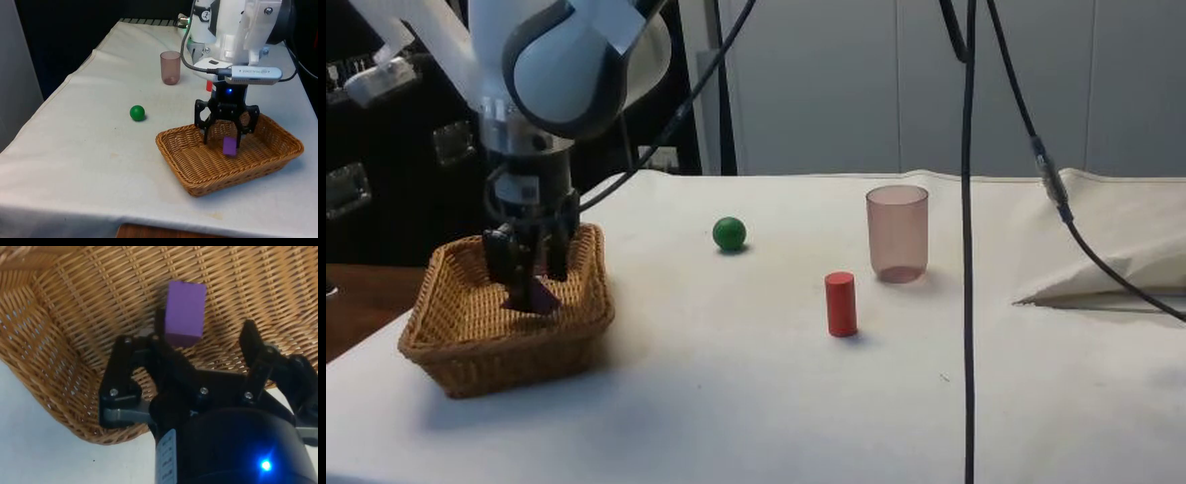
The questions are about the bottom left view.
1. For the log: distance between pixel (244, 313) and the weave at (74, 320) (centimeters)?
approx. 15.3 centimeters
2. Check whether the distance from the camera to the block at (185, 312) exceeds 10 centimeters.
yep
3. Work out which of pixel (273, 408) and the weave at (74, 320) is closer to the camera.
pixel (273, 408)
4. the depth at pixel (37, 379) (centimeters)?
approx. 24.5 centimeters
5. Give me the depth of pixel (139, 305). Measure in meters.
approx. 0.265 meters
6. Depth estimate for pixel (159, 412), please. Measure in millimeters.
approx. 137 millimeters
